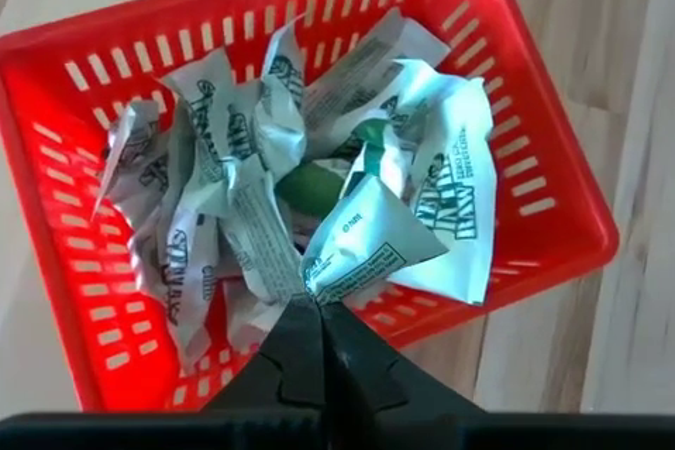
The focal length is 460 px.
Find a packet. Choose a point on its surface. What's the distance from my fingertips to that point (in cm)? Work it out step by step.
Where the fingertips would meet: at (321, 322), depth ≈ 11.0 cm
Packet: at (453, 169), depth ≈ 12.8 cm
Ahead = object depth − fingertip depth = 12.8 − 11.0 = 1.8 cm
Right of the fingertips ≈ 3.9 cm
Down from the fingertips ≈ -3.9 cm
Straight-line distance = √(ahead² + right² + down²) = √(1.8² + 3.9² + (-3.9)²) = 5.8 cm
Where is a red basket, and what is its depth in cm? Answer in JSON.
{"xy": [68, 68], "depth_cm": 13.3}
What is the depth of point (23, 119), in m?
0.12
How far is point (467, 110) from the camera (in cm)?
12.5
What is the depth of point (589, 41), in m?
0.20
